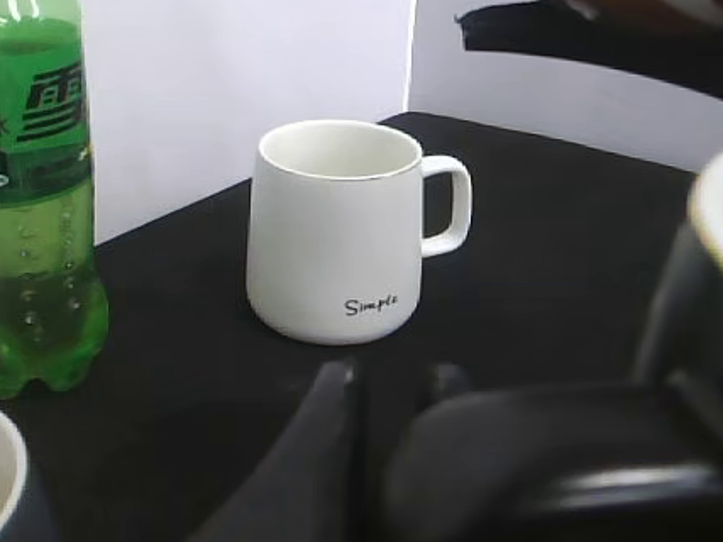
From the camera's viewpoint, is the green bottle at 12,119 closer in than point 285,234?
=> Yes
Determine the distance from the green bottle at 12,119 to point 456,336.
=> 0.230 meters
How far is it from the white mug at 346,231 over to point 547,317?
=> 0.126 meters
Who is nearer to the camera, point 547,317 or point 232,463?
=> Point 232,463
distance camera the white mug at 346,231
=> 0.390 meters
